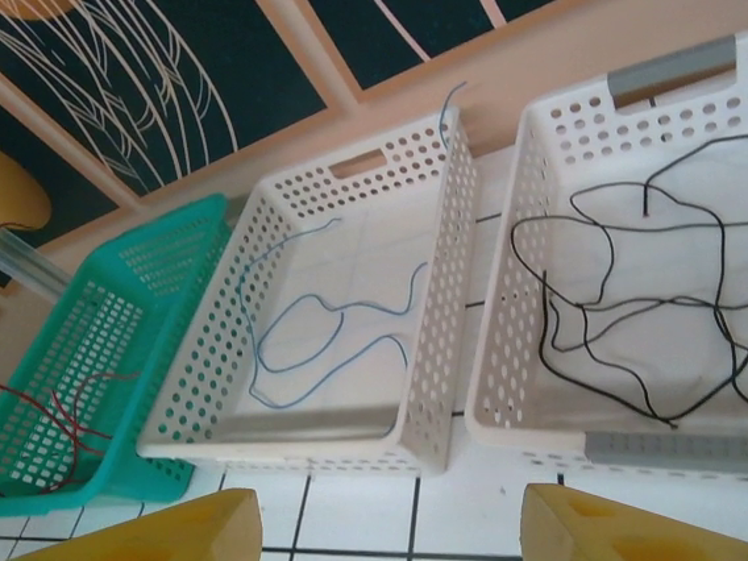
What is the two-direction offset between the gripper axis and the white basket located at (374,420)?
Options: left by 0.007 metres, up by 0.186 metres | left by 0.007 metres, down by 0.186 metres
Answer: left by 0.007 metres, down by 0.186 metres
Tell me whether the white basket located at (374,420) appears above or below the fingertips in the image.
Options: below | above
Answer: above
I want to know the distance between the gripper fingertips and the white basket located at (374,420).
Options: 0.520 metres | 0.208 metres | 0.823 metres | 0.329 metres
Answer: 0.329 metres
